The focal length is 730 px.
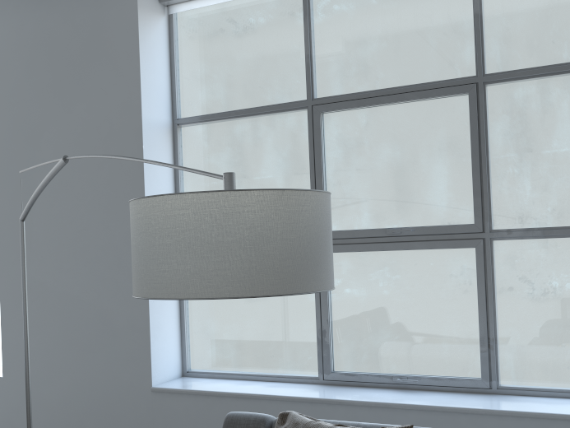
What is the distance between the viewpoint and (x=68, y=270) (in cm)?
435

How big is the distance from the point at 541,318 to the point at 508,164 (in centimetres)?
406

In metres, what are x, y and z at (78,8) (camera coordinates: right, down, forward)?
(-1.24, -1.24, 4.36)

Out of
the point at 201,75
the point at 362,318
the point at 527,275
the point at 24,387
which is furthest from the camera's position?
the point at 527,275

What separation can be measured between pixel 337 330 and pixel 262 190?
16.3 metres

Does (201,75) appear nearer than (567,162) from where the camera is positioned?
Yes

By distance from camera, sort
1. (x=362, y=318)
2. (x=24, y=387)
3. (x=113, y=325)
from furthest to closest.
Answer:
1. (x=362, y=318)
2. (x=24, y=387)
3. (x=113, y=325)

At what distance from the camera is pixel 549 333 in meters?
19.1

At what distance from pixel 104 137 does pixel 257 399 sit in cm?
175

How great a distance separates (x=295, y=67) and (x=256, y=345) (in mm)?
6829

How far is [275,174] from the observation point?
1682cm

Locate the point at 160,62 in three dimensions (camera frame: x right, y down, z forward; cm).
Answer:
(-75, -91, 437)

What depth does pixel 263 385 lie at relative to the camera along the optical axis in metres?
4.02

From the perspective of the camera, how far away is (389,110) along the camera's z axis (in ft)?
62.5

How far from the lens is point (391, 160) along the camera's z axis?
18390mm

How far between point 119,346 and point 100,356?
0.16 metres

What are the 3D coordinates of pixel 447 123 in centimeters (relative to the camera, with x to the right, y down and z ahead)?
(422, -234, 1946)

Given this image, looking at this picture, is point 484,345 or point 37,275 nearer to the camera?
point 484,345

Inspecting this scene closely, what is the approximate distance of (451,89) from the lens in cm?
377

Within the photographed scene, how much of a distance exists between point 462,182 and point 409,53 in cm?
363

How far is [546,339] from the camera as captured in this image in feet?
62.4

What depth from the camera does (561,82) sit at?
19.6 metres

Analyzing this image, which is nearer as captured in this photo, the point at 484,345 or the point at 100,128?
the point at 484,345
